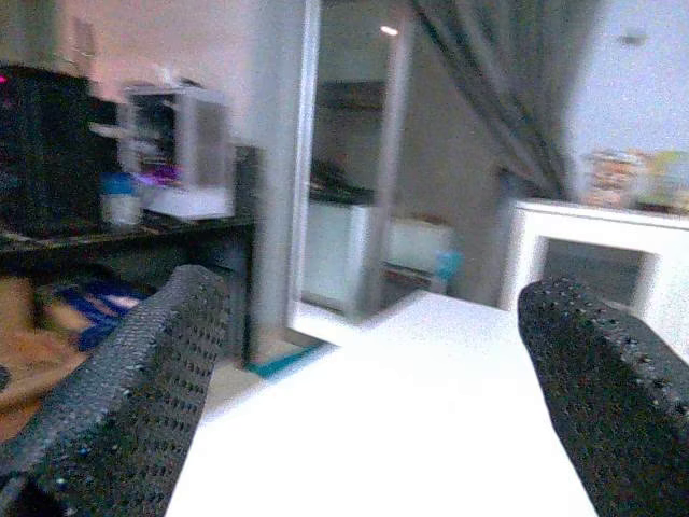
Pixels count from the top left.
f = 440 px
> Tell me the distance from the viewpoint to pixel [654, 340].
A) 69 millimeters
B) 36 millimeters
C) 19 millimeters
A) 69 millimeters
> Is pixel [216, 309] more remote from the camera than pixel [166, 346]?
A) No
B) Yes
B) Yes
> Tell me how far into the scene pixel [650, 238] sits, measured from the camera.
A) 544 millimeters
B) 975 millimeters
B) 975 millimeters
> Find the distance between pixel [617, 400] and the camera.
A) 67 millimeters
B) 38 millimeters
A) 67 millimeters
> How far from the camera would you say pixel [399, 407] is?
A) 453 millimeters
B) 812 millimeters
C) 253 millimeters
A) 453 millimeters
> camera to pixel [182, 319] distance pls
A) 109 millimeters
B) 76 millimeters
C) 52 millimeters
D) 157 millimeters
B) 76 millimeters
